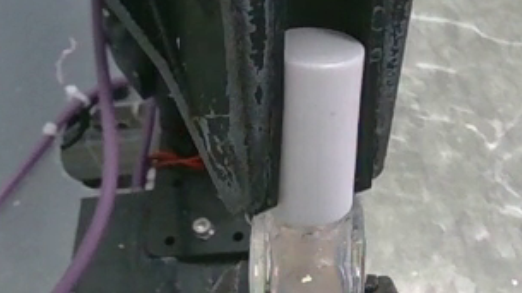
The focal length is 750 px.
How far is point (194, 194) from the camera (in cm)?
44.6
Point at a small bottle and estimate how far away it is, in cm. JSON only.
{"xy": [307, 233], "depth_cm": 12.6}
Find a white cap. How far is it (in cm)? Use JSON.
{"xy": [317, 132], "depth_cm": 11.7}
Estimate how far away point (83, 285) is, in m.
0.423
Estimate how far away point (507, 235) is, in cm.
42.4
